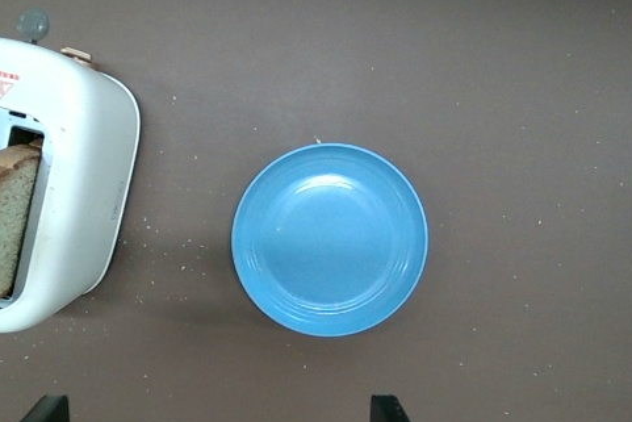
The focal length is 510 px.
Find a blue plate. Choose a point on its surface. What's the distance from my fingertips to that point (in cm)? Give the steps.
Where the fingertips would meet: pixel (222, 406), depth: about 16.4 cm
Blue plate: pixel (330, 228), depth: about 52.7 cm
Forward = object depth - fingertip depth = 52.7 - 16.4 = 36.3 cm
Right of the fingertips: about 8.9 cm
Down from the fingertips: about -4.7 cm
Total distance = sqrt(forward^2 + right^2 + down^2) = sqrt(36.3^2 + 8.9^2 + (-4.7)^2) = 37.7 cm
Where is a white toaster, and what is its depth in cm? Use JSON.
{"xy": [8, 92], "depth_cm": 36.5}
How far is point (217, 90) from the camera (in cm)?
52.1
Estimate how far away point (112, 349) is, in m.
0.548
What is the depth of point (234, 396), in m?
0.553
